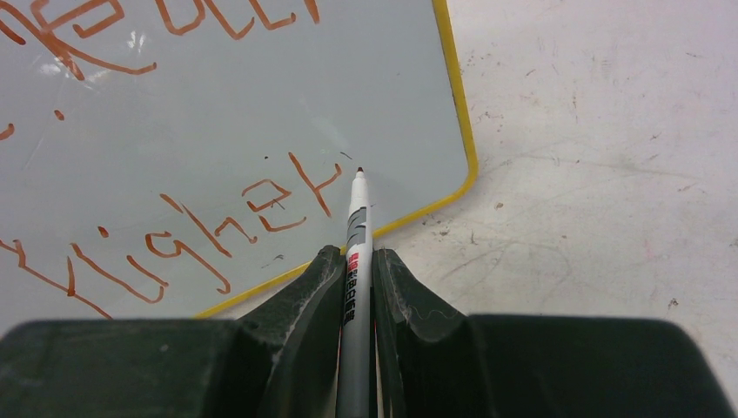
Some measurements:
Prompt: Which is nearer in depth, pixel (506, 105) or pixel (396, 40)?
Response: Pixel (396, 40).

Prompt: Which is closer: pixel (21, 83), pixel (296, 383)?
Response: Pixel (296, 383).

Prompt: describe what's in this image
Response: A dark gripper holds a white pen-like object over a grey board with a yellow edge and orange-brown handwritten marks, lying on a scuffed pale surface.

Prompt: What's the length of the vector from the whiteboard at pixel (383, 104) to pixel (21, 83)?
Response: 145 millimeters.

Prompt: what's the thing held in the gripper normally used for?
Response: It's a pen or marker, normally used for writing or drawing.

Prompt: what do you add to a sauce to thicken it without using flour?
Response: Cornstarch slurry

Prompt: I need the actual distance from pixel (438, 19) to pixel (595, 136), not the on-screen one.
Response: 156 millimeters.

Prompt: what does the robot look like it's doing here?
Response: It seems to be writing or drawing on a board.

